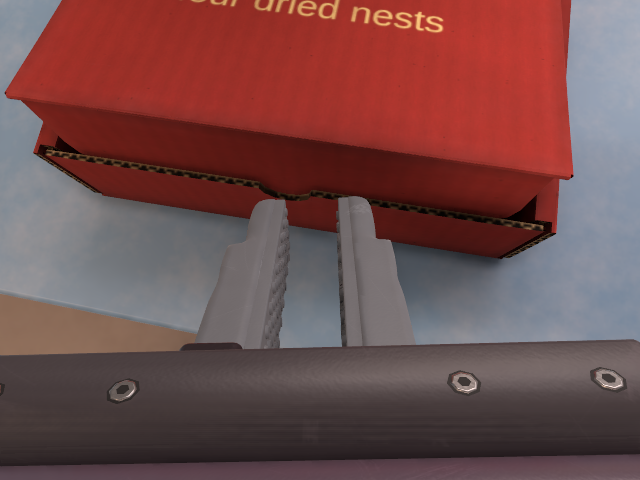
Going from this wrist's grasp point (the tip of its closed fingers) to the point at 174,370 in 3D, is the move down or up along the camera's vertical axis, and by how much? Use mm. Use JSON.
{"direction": "down", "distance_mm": 26}

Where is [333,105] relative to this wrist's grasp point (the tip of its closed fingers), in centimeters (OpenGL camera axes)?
(0.7, 4.1, -0.2)

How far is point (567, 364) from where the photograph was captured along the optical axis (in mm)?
72

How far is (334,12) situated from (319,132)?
0.06m

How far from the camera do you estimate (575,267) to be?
0.804 feet

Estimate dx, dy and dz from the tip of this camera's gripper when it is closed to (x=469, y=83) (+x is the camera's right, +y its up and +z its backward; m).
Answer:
(0.056, 0.050, -0.006)

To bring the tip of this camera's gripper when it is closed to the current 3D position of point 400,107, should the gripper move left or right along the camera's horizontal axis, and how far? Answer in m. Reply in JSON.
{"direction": "right", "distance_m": 0.030}

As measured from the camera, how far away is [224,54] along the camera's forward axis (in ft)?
0.58

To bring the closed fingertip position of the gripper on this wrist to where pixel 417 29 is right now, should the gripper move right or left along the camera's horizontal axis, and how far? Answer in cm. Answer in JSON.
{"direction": "right", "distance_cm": 4.0}

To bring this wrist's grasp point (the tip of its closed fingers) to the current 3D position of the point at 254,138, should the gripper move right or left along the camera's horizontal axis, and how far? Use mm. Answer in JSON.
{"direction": "left", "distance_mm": 20}

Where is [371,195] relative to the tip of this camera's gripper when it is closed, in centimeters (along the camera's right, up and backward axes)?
(2.3, 1.3, -3.1)

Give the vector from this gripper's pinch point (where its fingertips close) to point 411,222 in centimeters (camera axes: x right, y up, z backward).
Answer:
(4.2, 0.2, -4.4)

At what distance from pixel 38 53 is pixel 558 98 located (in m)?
0.19

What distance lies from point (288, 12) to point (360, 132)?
0.06m

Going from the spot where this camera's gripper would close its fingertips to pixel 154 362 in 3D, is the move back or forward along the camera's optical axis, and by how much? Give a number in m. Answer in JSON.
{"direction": "back", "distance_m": 0.088}

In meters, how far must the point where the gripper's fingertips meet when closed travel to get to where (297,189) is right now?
0.04

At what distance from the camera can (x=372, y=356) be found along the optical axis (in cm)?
7.5

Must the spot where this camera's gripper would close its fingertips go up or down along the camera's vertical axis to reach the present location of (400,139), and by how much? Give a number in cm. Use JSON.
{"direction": "up", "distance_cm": 2.8}

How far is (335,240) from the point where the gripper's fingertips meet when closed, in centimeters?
9.0

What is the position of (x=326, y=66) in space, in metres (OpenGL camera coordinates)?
(0.002, 0.063, -0.173)
